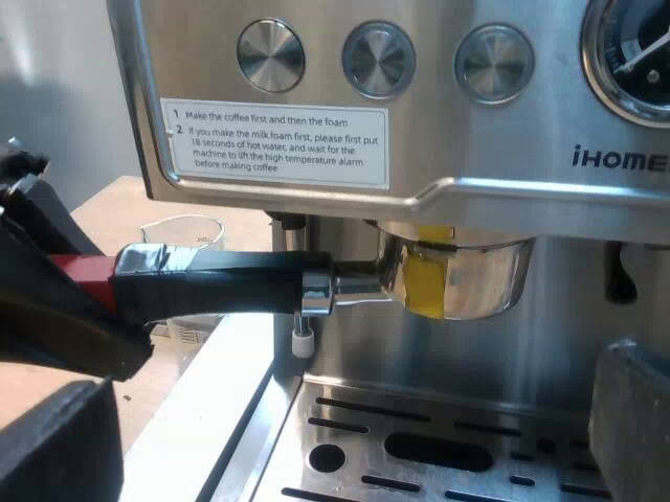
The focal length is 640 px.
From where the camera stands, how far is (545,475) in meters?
0.319

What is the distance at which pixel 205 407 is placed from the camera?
371 millimetres

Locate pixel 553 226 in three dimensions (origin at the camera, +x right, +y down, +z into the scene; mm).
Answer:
(61, -11, 187)

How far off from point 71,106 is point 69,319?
33.53 inches

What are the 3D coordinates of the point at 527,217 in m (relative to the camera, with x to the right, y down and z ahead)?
(0.053, -0.013, 0.187)

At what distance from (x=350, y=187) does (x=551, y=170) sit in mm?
58

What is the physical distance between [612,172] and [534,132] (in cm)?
2.4

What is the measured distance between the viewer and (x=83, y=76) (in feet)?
3.100

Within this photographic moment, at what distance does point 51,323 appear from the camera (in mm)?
232

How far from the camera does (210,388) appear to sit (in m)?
0.384

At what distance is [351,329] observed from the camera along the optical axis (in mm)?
361

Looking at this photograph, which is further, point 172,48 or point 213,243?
point 213,243

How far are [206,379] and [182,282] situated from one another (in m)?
0.166

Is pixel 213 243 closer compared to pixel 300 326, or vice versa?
pixel 300 326

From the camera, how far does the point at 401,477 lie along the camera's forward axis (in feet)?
1.044

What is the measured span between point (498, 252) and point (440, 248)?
2.1 centimetres

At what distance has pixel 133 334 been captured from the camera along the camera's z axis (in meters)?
0.242

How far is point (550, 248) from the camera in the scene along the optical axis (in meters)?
0.306

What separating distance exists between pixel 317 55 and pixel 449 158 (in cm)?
4.7

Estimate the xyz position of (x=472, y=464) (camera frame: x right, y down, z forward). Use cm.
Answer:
(6.5, 10.3, 32.6)

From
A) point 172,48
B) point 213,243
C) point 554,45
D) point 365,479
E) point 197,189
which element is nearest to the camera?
point 554,45

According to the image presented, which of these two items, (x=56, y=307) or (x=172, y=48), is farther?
(x=56, y=307)

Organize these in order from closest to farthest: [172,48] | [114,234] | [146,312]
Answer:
1. [172,48]
2. [146,312]
3. [114,234]
